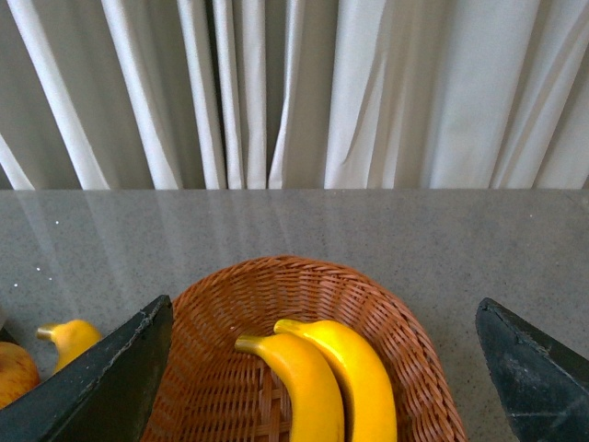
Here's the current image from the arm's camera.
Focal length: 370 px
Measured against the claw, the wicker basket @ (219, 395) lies left.
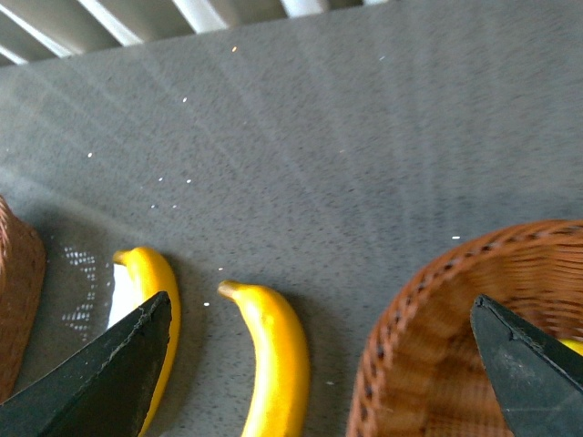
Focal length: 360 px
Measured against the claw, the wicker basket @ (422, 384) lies right.
